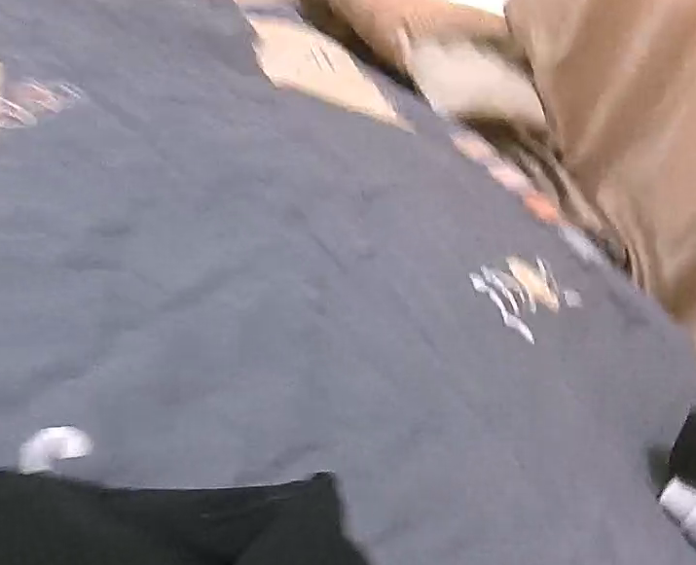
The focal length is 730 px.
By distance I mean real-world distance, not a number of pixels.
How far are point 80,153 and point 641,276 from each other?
1268mm

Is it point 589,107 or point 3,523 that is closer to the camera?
point 3,523

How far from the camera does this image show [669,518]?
0.459 metres

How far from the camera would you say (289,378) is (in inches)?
15.18

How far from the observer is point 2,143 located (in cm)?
46.9

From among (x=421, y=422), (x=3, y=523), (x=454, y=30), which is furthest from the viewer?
(x=454, y=30)

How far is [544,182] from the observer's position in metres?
1.497

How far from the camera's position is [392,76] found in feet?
4.573

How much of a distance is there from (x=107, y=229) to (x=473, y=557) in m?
0.285

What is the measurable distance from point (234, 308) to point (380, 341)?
9.6 cm

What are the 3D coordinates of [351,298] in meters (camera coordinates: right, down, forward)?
(0.003, 0.010, 0.480)

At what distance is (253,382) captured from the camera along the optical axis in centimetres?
37.1

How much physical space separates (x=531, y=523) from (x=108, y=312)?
257mm

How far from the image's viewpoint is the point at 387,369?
43.2 centimetres

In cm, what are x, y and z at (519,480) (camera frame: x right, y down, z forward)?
(10.1, 11.2, 40.6)

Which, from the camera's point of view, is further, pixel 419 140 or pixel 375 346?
pixel 419 140

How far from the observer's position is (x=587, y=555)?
382 millimetres

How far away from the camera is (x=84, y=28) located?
69.6cm

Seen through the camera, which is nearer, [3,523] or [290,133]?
[3,523]

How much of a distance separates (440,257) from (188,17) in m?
0.479

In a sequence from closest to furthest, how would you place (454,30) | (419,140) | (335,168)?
1. (335,168)
2. (419,140)
3. (454,30)

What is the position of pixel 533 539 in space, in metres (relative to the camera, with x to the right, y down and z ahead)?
(0.104, 0.137, 0.373)

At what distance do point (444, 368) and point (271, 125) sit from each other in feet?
1.041
